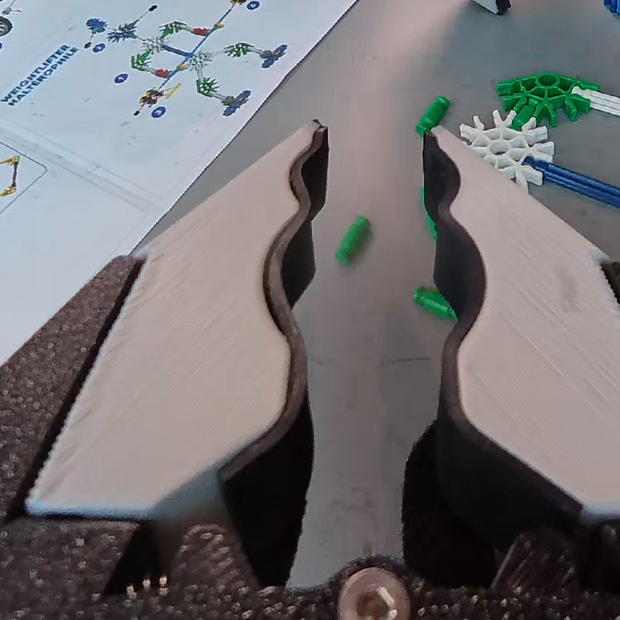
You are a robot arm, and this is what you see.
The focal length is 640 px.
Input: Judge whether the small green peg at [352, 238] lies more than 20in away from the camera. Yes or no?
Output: No.
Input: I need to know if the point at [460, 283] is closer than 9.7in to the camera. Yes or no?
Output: Yes.
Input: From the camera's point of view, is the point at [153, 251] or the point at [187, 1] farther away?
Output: The point at [187, 1].
